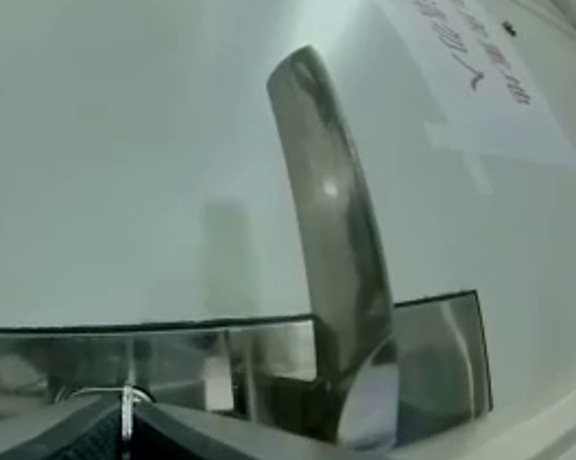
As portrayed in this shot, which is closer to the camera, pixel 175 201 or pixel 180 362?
pixel 180 362

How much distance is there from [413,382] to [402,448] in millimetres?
33

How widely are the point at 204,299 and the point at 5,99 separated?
6.63 inches

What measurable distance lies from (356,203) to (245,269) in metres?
0.072

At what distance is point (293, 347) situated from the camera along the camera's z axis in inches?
6.00

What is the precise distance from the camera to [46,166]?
5.35 inches

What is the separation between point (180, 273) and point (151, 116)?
0.305ft

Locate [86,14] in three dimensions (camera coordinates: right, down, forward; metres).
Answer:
(-0.130, -0.163, 0.182)

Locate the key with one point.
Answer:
[127,395]

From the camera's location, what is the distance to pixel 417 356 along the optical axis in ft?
0.589

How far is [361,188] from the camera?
0.358 feet

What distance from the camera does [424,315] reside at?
0.191 m

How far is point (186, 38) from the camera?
20.3cm

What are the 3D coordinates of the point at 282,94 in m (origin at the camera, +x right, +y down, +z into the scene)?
(0.000, -0.051, 0.127)

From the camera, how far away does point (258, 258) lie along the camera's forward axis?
16.6cm

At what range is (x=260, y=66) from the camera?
0.216m

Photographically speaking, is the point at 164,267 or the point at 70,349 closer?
the point at 70,349

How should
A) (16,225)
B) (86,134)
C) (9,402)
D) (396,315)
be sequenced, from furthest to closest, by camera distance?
1. (396,315)
2. (86,134)
3. (16,225)
4. (9,402)
